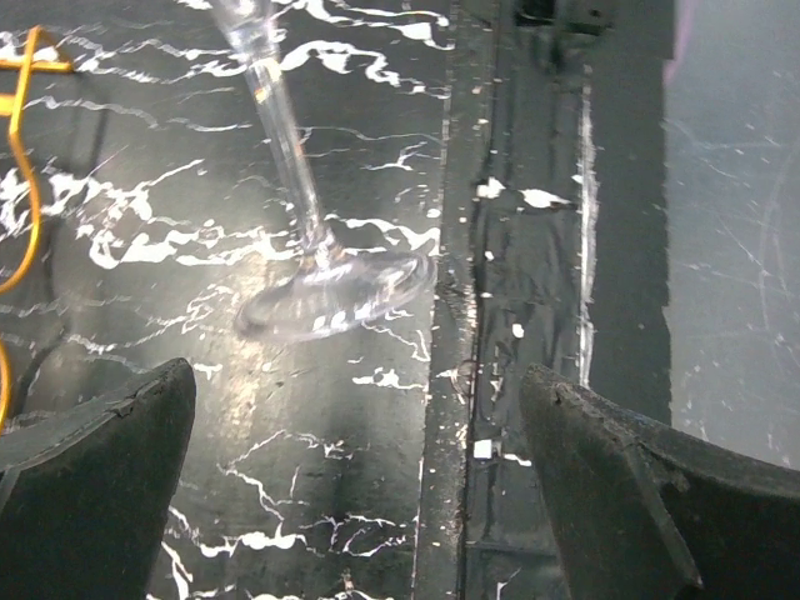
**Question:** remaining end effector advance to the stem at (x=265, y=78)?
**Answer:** 0.265 metres

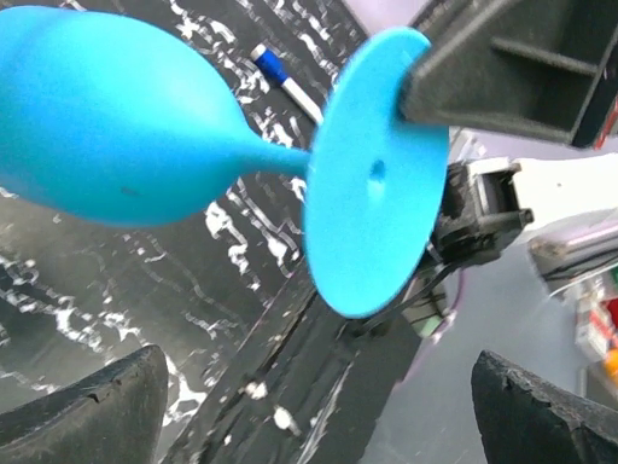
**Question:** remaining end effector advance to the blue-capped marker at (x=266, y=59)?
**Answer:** 0.409 metres

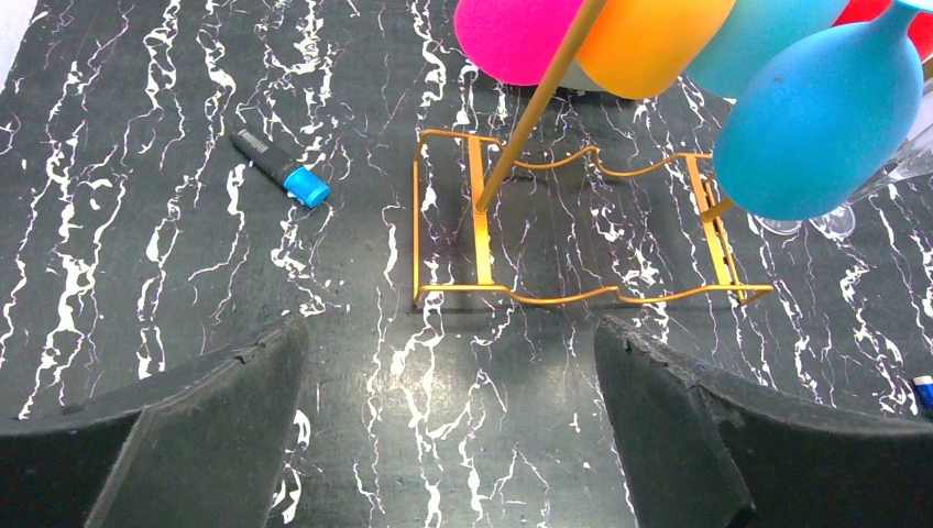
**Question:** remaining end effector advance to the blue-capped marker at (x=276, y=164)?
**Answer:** 0.265 metres

